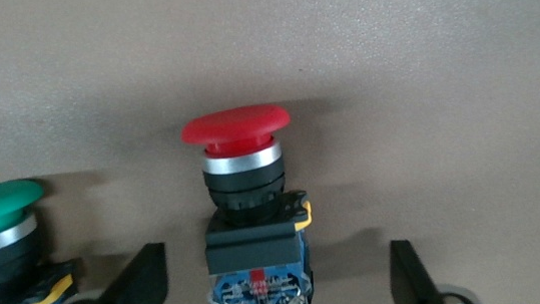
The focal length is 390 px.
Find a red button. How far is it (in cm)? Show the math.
Location: (235, 131)
Edges: (187, 142), (289, 121)
Apparent size = √((289 - 187)² + (142 - 121)²) = 104 px
Real size ≈ 3.8 cm
Depth = focal length · real size / apparent size = 390 · 3.8 / 104 = 14.2 cm
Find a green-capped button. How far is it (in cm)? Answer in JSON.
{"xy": [4, 201], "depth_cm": 14.4}
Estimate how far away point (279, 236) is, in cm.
13.8
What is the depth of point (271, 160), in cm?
13.9
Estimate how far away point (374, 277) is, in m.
0.167
